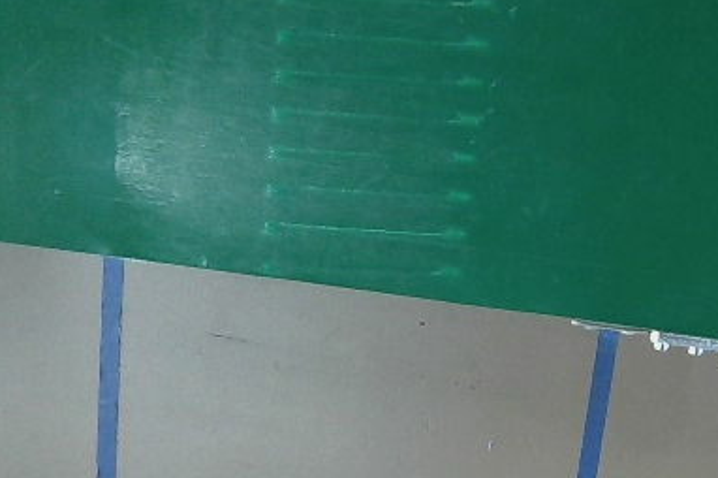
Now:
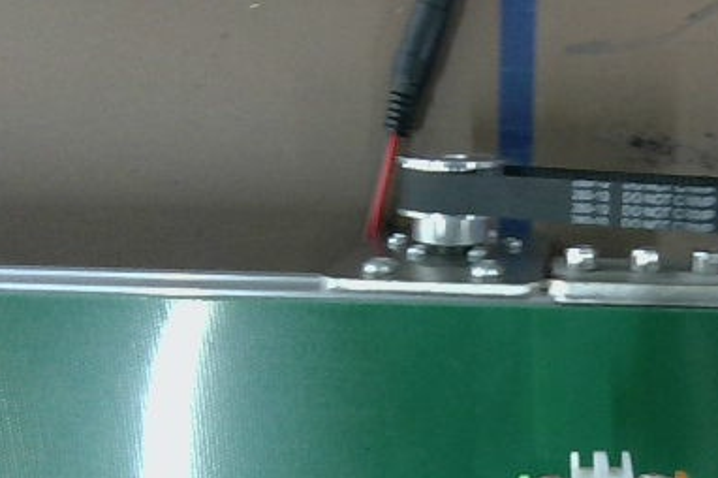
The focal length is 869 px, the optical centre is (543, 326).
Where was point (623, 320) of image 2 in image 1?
out of view
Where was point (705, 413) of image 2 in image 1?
out of view
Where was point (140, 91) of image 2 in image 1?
out of view
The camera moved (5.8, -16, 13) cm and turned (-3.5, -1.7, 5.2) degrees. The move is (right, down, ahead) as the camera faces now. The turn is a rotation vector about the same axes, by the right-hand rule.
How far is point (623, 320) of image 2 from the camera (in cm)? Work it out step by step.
In image 1: out of view, so can't triangulate
Estimated depth ≈ 18.9 cm
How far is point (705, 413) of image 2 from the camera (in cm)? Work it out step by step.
In image 1: out of view, so can't triangulate
Estimated depth ≈ 19.6 cm
